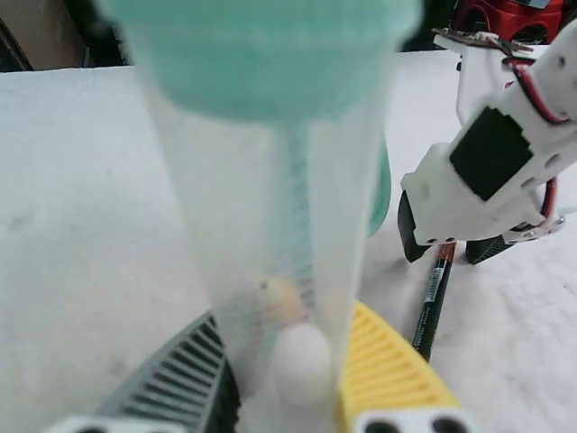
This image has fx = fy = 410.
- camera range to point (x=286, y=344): 8.8 cm
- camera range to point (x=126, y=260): 27.1 cm
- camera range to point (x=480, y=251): 25.1 cm
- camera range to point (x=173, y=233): 28.8 cm
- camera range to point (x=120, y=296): 25.3 cm
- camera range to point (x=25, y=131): 35.8 cm
